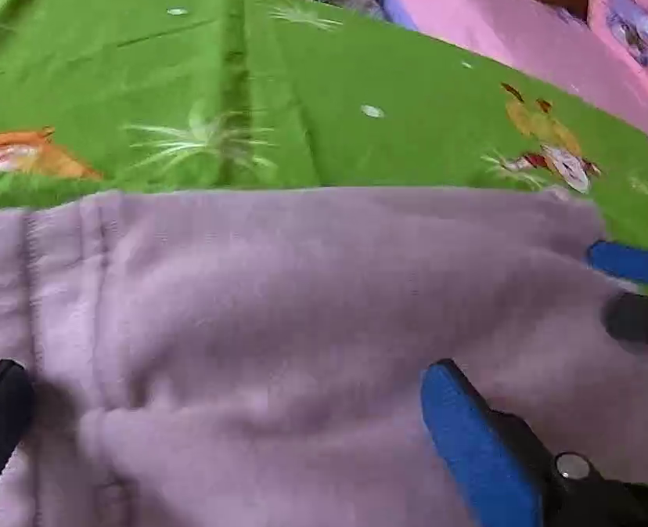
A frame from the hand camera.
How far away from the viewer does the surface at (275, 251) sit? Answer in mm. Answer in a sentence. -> The surface at (275, 251) lies at roughly 126 millimetres from the camera.
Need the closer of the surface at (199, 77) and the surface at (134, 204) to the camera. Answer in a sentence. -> Of the surface at (199, 77) and the surface at (134, 204), the lower depth value goes to the surface at (134, 204).
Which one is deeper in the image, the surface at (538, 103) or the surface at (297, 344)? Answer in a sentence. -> Between the surface at (297, 344) and the surface at (538, 103), the greater distance from the camera belongs to the surface at (538, 103).
